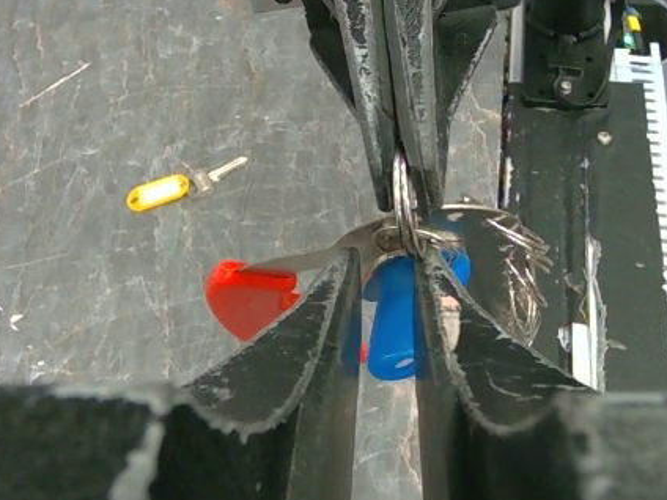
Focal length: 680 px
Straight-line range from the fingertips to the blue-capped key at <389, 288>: 7 millimeters.
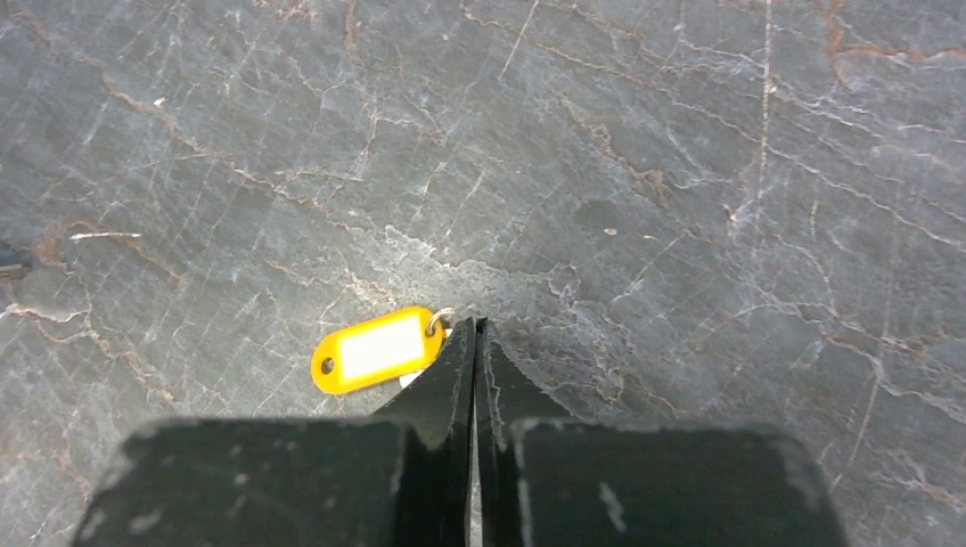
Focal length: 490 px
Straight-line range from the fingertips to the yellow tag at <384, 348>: 34 millimeters.
